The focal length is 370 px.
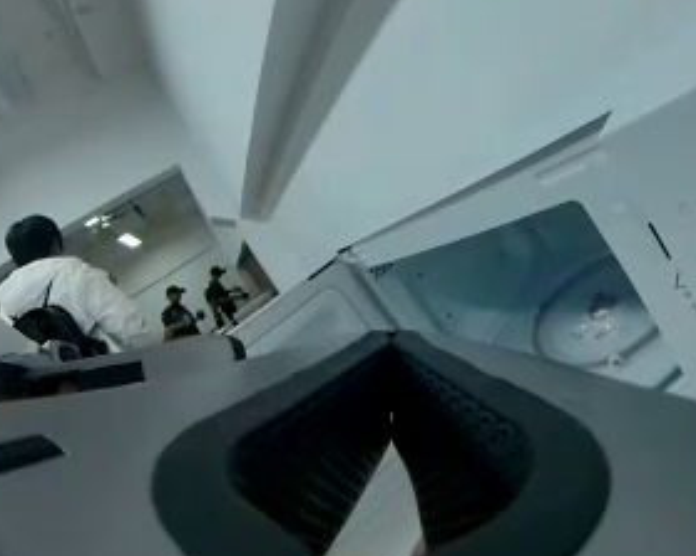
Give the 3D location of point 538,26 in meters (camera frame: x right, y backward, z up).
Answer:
(0.265, -0.397, 0.338)

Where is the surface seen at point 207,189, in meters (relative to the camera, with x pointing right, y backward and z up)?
(-1.126, -2.898, 0.649)

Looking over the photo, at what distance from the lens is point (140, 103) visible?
2.737 meters

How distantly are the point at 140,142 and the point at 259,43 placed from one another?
2.500 m

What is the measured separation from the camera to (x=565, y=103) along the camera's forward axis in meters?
0.455

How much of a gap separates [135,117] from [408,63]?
2.917m

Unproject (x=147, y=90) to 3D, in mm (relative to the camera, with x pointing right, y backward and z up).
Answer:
(-1739, -2743, 1445)

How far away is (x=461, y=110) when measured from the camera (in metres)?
0.639

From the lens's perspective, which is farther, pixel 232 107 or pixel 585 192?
pixel 232 107

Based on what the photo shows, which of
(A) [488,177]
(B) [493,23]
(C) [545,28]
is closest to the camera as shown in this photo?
(A) [488,177]

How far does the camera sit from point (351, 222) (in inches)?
59.20

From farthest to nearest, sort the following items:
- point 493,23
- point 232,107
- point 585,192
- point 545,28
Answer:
point 232,107 > point 493,23 > point 545,28 > point 585,192

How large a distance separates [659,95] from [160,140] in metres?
3.322

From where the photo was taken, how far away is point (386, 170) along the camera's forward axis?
1.016 meters

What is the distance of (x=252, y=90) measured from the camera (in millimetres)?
1023

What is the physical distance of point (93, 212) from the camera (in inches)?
105.82

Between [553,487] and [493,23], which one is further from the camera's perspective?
[493,23]

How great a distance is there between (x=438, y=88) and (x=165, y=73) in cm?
233.9

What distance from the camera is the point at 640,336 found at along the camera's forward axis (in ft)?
0.949

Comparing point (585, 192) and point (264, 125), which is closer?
point (585, 192)

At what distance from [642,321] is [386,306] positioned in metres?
0.264

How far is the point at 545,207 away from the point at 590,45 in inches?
14.88

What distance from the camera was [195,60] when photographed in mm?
1388
